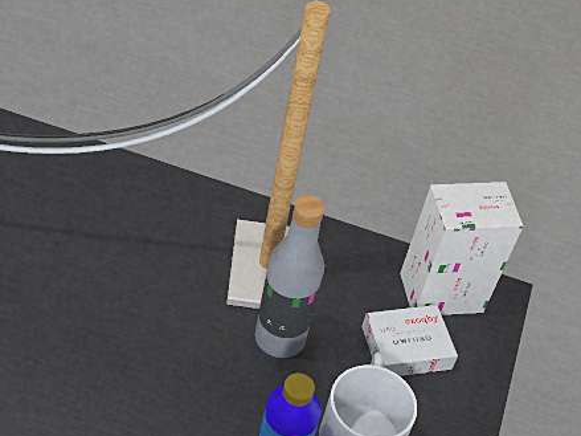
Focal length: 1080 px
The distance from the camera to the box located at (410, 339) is 125 centimetres.
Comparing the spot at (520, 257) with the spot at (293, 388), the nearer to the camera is the spot at (293, 388).
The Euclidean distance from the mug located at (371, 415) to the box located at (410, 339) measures 10 centimetres.
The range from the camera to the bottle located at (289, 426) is 108 centimetres.
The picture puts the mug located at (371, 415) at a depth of 121 centimetres.
